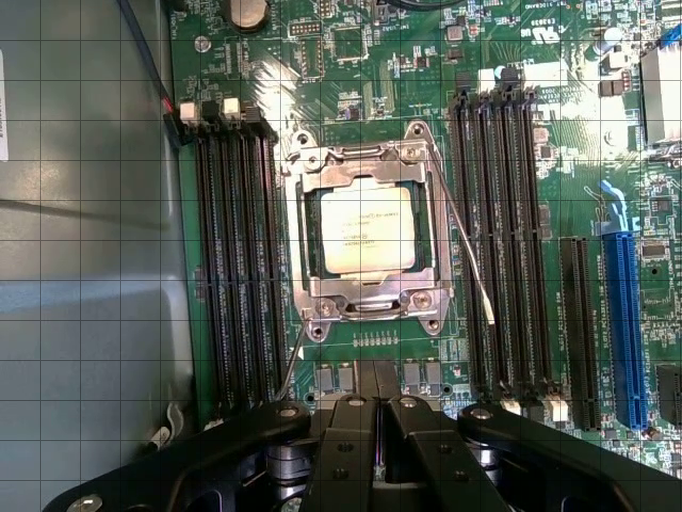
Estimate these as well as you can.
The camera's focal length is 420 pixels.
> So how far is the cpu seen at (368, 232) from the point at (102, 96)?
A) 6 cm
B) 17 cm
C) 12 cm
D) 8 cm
C
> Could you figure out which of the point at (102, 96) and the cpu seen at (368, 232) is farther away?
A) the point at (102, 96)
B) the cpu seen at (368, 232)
B
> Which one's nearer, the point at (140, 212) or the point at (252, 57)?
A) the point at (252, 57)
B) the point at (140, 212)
B
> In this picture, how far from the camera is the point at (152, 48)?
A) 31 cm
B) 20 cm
B
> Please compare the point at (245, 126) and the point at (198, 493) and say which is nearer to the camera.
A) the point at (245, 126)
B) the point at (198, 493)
B
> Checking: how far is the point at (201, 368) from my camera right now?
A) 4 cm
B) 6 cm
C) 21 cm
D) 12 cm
C
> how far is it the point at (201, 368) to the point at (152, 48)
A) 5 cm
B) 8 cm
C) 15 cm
C
